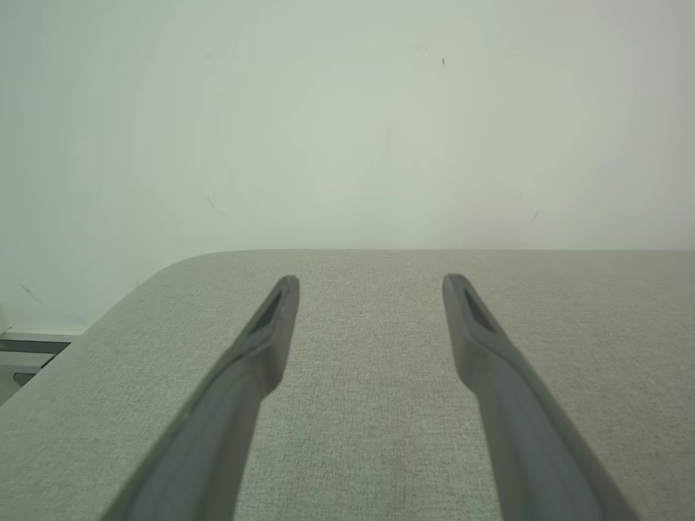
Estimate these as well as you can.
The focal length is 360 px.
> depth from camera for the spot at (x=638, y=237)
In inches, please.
24.2 inches
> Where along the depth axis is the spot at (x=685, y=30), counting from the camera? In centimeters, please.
48.5 centimeters
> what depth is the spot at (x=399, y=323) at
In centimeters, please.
32.0 centimeters
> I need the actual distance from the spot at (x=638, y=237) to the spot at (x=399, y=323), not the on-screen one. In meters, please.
0.583 meters
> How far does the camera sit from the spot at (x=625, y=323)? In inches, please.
11.8 inches
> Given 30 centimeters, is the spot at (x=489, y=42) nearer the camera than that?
no
